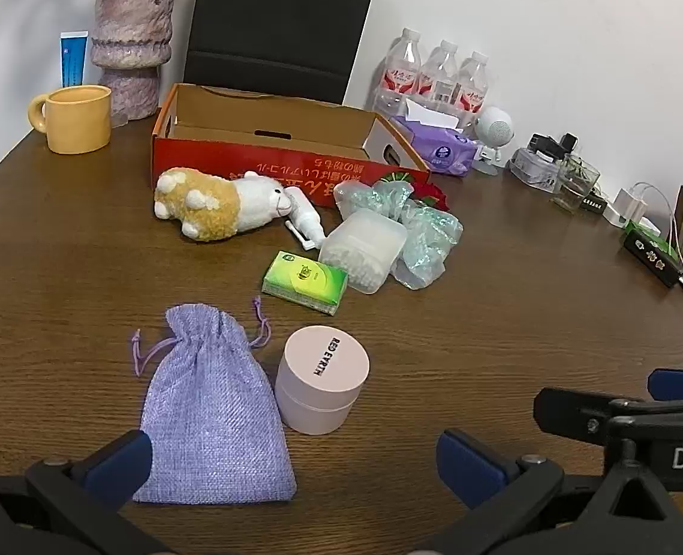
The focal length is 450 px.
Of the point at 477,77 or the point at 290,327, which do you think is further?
the point at 477,77

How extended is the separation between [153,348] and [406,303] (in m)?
0.24

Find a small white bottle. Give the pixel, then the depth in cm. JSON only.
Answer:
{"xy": [303, 217], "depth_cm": 46.5}

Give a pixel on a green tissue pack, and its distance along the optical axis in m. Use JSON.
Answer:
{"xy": [306, 281], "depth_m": 0.383}

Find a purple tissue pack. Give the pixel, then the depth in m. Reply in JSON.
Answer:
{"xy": [441, 145], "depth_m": 0.724}

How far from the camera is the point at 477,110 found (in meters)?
0.81

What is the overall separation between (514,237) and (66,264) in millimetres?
592

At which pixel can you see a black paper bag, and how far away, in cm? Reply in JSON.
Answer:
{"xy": [279, 22], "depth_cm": 59.1}

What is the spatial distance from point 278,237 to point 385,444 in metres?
0.25

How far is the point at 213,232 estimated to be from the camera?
40.7 cm

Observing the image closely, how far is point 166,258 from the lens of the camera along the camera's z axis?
391 millimetres

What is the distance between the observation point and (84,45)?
21.95 inches

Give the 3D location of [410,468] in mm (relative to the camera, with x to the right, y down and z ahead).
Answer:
(50, 130, 287)

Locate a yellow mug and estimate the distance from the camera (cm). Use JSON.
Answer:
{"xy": [75, 118], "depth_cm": 48.5}

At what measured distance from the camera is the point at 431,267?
1.525ft

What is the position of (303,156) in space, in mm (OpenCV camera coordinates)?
(-40, -136, 491)

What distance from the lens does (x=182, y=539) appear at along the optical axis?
20.6 centimetres

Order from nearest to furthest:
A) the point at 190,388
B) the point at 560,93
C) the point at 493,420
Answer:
the point at 190,388 → the point at 493,420 → the point at 560,93

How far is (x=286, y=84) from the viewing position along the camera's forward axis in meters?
0.65

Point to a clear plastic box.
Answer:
(363,253)

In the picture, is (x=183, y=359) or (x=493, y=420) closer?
(x=183, y=359)

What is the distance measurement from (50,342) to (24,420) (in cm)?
7.1

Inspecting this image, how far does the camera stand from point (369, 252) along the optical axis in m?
0.41
